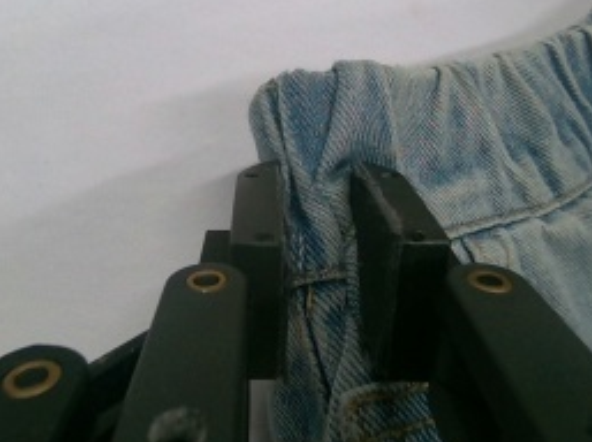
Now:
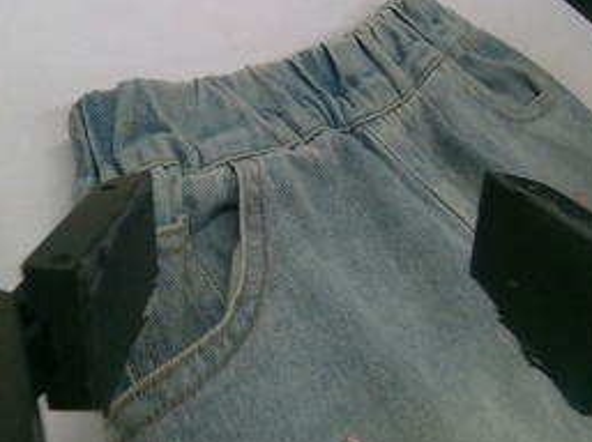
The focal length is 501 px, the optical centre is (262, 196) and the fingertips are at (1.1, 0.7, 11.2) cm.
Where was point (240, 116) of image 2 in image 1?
[482, 146]
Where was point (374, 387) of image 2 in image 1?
out of view
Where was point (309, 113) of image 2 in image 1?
[575, 158]
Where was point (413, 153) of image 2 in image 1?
out of view
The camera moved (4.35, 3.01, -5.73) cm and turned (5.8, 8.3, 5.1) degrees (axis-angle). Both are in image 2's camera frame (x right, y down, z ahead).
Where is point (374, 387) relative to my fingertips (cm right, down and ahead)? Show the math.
In image 1: out of view, so can't triangulate
Depth ≈ 16.3 cm
Right of the camera = (x - centre x) * depth / focal length = (374 - 262) * 16.3 / 501 = 3.6 cm
Down from the camera = (y - centre y) * depth / focal length = (387 - 196) * 16.3 / 501 = 6.2 cm
Offset = (right, down, depth) - fingertips = (3.6, 6.2, 16.3) - (1.1, 0.7, 11.2) = (2.5, 5.5, 5.1) cm
Between the fingers? no
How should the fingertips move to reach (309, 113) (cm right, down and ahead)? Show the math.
In image 1: (575, 158)
Lens distortion: small
Corrected for the turn = (575, 158) rotated by (-5.8, -8.3, -5.1) degrees = (479, 187)
Parallax in x = 479 - 309 = 170 px
Pixels from centre = 479 - 262 = 217 px
Depth = (focal length * move right - pixels from centre * move ahead) / parallax = (501 * 4.35 - 217 * (-5.73)) / 170 = (2179.35 - (-1243.41)) / 170 = 3422.76 / 170 = 20.1 cm
Right of the camera = (x - centre x) * depth / focal length = (309 - 262) * 20.1 / 501 = 1.9 cm
Down from the camera = (y - centre y) * depth / focal length = (113 - 196) * 20.1 / 501 = -3.3 cm
Offset = (right, down, depth) - fingertips = (1.9, -3.3, 20.1) - (1.1, 0.7, 11.2) = (0.8, -4.0, 8.9) cm
Between the fingers? no
